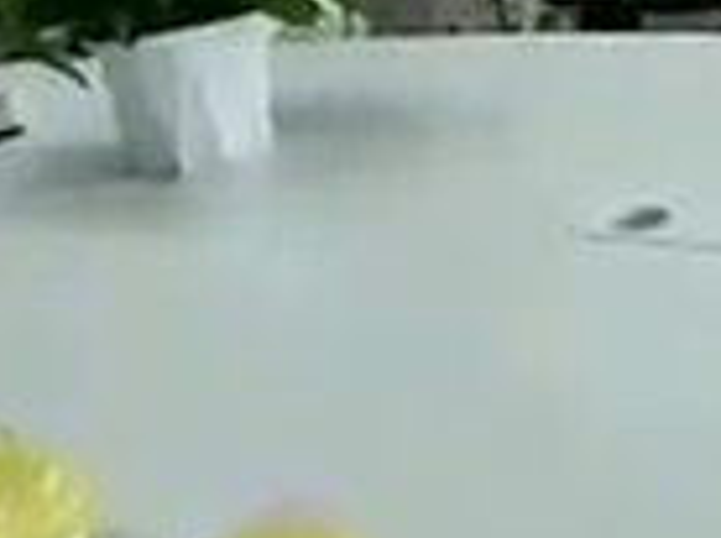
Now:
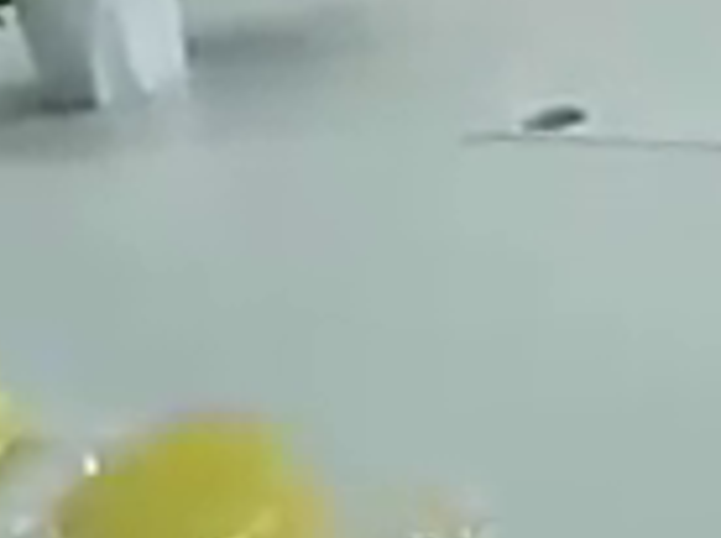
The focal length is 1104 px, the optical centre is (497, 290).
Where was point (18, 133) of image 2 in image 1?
[100, 197]
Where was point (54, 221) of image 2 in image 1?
[140, 297]
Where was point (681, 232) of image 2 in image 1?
out of view
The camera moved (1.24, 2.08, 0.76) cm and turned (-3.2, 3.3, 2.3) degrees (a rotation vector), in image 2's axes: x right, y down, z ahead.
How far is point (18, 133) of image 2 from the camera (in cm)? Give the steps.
Match in image 1: (100, 197)
Lens distortion: too large to triangulate
Depth: about 88.7 cm
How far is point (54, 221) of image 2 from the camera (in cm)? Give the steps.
Match in image 1: (140, 297)
Lens distortion: too large to triangulate
Depth: about 65.6 cm
